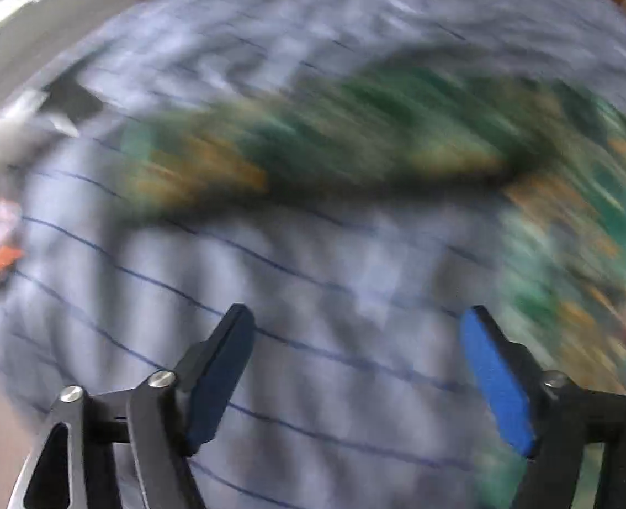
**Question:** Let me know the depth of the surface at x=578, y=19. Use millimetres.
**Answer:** 764

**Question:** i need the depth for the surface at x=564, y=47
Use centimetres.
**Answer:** 55.5

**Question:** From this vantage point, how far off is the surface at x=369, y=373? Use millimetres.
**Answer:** 200

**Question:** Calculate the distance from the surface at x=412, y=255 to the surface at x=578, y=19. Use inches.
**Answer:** 54.9

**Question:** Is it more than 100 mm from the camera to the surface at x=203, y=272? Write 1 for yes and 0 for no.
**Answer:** 1

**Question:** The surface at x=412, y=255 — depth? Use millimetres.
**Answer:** 241

